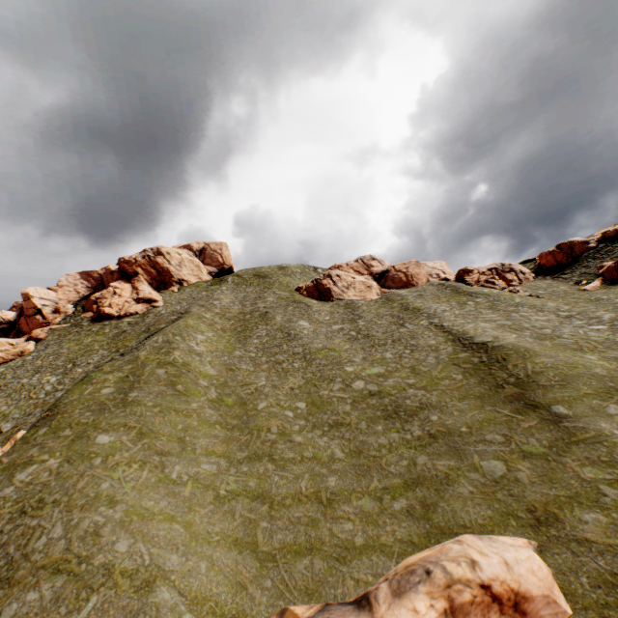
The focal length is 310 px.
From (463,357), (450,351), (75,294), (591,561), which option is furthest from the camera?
(75,294)

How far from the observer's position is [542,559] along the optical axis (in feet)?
40.2

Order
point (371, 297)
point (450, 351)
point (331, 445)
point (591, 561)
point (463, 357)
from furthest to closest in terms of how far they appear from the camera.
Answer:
point (371, 297) → point (450, 351) → point (463, 357) → point (331, 445) → point (591, 561)

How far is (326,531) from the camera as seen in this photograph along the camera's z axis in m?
15.5

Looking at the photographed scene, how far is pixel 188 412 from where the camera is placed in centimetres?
2527

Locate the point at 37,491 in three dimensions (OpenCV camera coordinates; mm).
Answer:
(-14762, 9938, 16781)

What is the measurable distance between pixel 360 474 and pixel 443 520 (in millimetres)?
5226

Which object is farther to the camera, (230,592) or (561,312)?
(561,312)

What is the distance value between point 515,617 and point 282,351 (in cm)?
2976

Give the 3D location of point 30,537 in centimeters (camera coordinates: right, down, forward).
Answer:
(-1277, 1047, 1416)

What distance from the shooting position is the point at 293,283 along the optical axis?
71.5 metres

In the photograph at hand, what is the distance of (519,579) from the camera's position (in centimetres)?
1066

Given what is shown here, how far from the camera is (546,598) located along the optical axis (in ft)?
34.3

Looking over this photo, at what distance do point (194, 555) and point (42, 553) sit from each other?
6425 millimetres

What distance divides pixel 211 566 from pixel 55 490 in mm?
10138

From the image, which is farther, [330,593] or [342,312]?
[342,312]

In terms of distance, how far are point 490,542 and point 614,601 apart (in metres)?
3.69

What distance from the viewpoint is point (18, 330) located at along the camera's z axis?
61000 millimetres

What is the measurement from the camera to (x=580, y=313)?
34.9 m

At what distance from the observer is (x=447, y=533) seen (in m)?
14.2

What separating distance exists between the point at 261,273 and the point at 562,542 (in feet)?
233

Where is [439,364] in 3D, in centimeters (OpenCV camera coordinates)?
(1223, 519, 2889)

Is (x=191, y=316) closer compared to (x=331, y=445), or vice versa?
(x=331, y=445)
